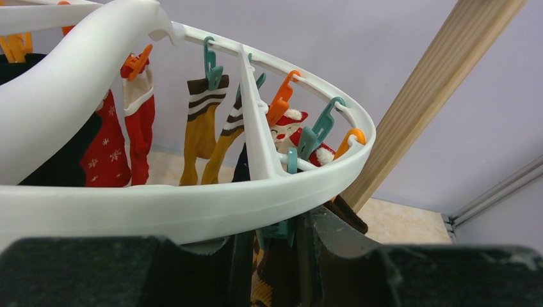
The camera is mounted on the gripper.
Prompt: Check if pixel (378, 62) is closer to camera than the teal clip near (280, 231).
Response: nope

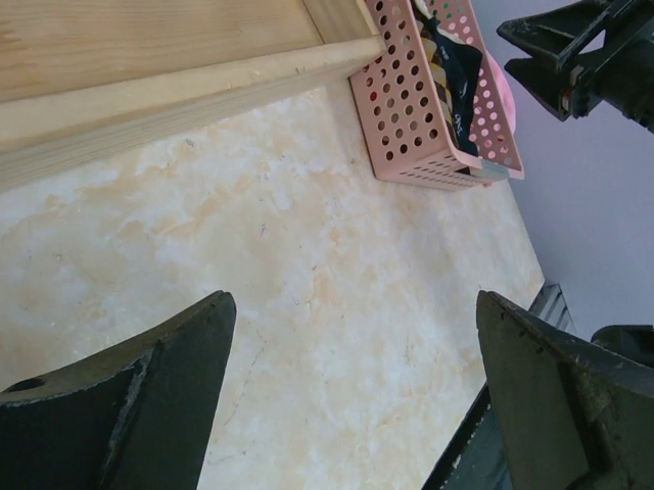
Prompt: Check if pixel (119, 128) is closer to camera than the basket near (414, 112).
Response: yep

